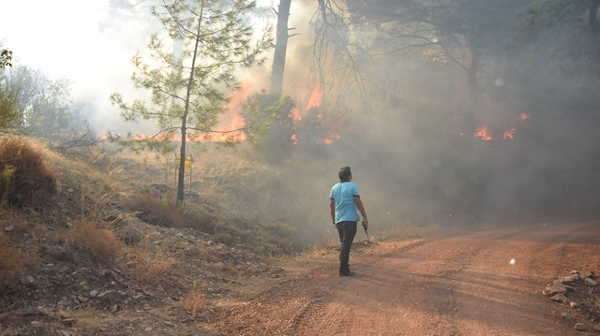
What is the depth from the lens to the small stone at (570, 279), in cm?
684.4
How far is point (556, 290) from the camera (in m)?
6.219
